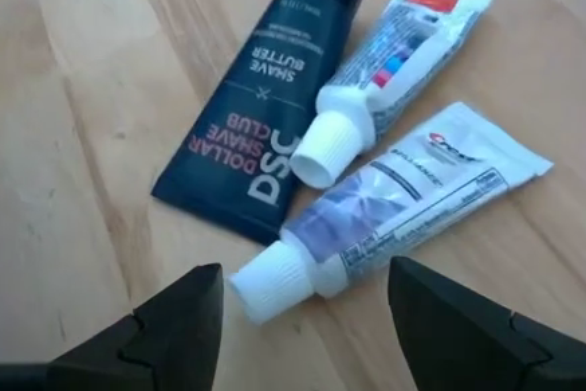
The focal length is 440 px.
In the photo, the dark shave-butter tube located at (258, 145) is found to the left of the gripper.
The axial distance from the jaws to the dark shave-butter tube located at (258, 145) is 41 millimeters.
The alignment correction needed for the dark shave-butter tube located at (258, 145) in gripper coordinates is 12 millimeters to the left and 23 millimeters up.
